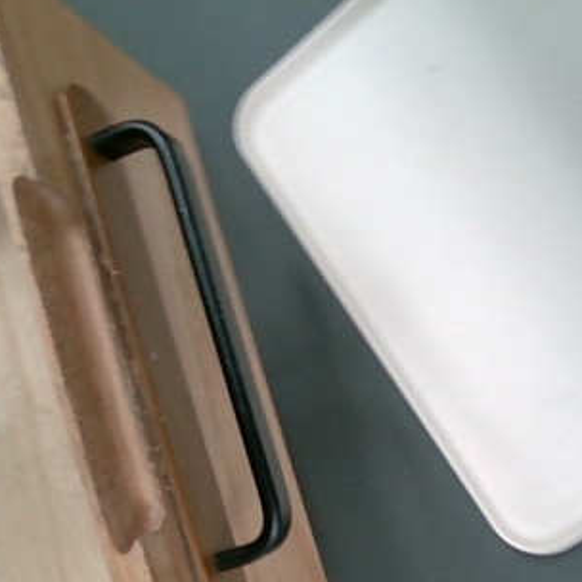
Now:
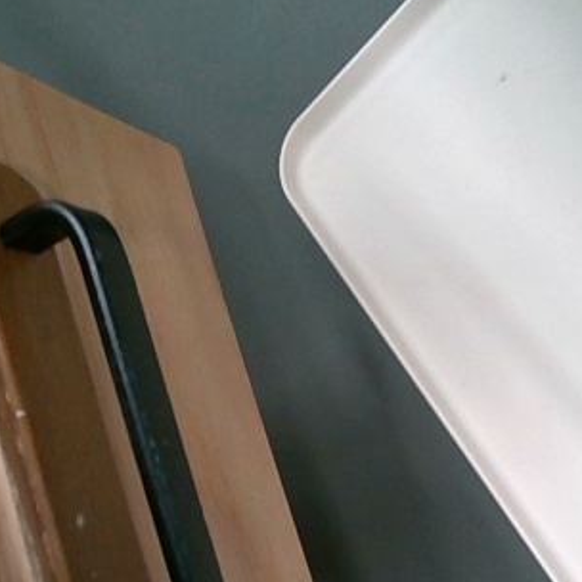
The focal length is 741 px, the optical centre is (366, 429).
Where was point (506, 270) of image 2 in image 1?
[428, 224]
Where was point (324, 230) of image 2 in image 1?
[275, 183]
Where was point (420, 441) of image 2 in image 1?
[352, 364]
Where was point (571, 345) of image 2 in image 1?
[478, 287]
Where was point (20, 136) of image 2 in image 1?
[89, 72]
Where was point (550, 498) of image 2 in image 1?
[457, 410]
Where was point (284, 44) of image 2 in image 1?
[243, 19]
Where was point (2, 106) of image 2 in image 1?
[77, 47]
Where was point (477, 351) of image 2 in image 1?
[402, 289]
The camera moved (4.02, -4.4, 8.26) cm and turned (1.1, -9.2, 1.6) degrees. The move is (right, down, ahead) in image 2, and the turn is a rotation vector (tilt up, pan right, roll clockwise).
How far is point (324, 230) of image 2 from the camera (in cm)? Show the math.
In image 1: (275, 183)
Lens distortion: small
Corrected for the turn = (275, 183) rotated by (-1.1, 9.2, -1.6) degrees = (388, 201)
Disparity in x = 388 - 324 = 64 px
Pixels from centre = 388 - 366 = 22 px
Depth = (focal length · move right - pixels from centre · move ahead) / disparity = (741 · 4.02 - 22 · 8.26) / 64 = (2978.82 - 181.72) / 64 = 2797.1 / 64 = 43.7 cm
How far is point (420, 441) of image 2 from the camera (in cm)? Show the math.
In image 1: (352, 364)
Lens distortion: small
Corrected for the turn = (352, 364) rotated by (-1.1, 9.2, -1.6) degrees = (470, 377)
Disparity in y = 377 - 441 = -64 px
Pixels from centre = 377 - 429 = -52 px
Depth = (focal length · move down - pixels from centre · move ahead) / disparity = (741 · (-4.4) - (-52) · 8.26) / (-64) = (-3260.4 - (-429.52)) / (-64) = -2830.88 / (-64) = 44.2 cm
